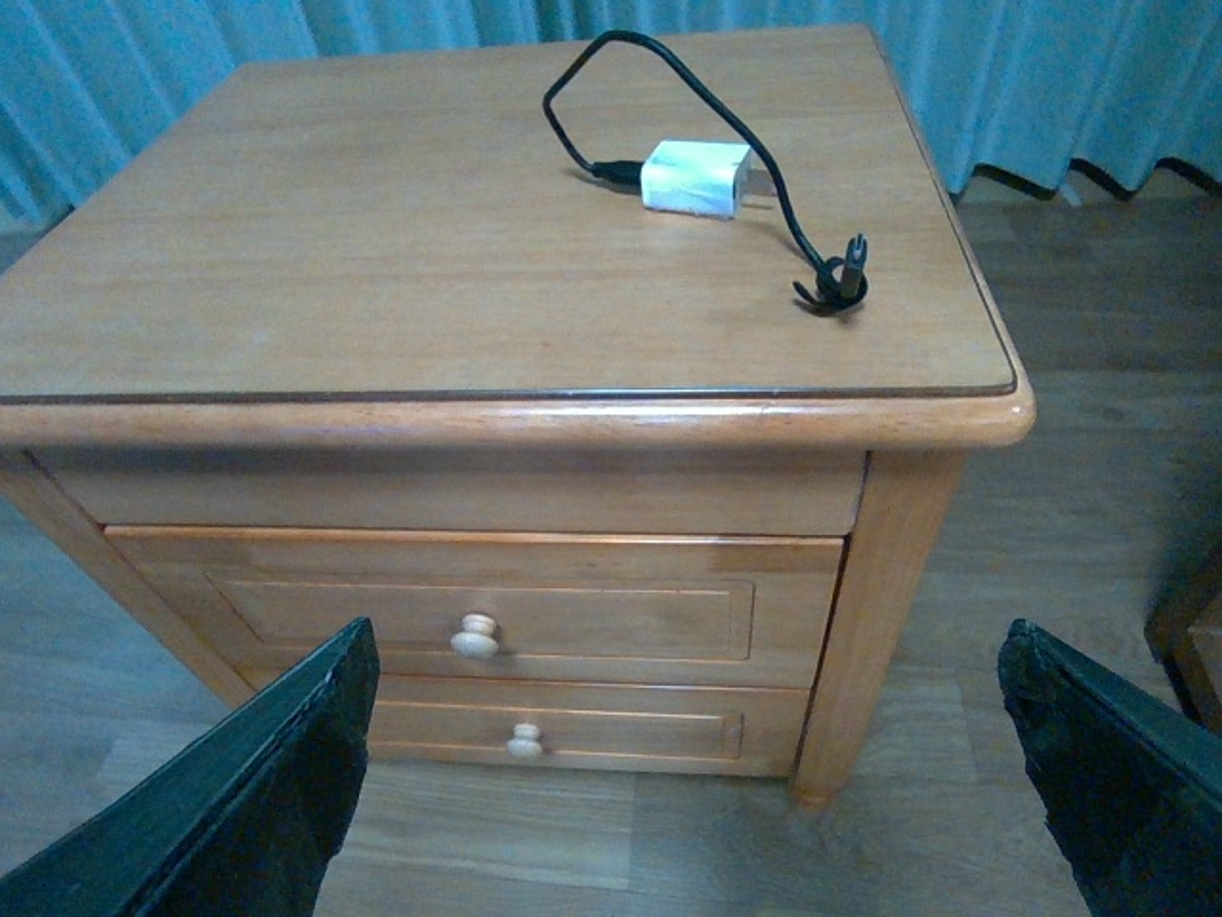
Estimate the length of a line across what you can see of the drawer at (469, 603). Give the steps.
Actual span: about 36.4 cm
Opposite edges: (161, 594), (827, 614)
Apparent span = sqrt((827 - 161)^2 + (614 - 594)^2) = 666 px
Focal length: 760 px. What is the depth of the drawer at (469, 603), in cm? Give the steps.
Depth = focal length * actual span / apparent span = 760 * 36.4 / 666 = 41.5 cm
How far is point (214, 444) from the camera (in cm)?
30.9
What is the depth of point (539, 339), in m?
0.309
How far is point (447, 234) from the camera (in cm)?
37.5
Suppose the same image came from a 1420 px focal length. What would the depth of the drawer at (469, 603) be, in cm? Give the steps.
Depth = focal length * actual span / apparent span = 1420 * 36.4 / 666 = 77.6 cm
